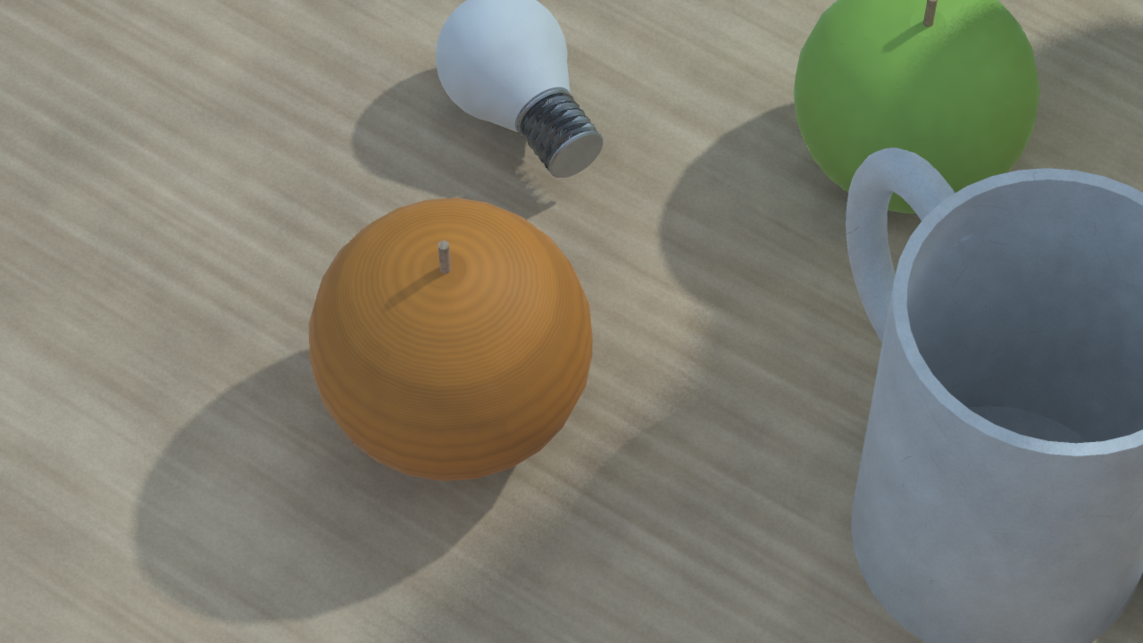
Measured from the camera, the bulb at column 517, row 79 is 69.9 cm away.
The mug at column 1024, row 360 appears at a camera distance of 65.6 cm.
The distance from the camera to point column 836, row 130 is 67.7 cm.
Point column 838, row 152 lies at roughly 68.0 cm from the camera.
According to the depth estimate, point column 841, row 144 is 67.8 cm from the camera.
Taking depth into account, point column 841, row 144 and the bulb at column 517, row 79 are 8.6 cm apart.
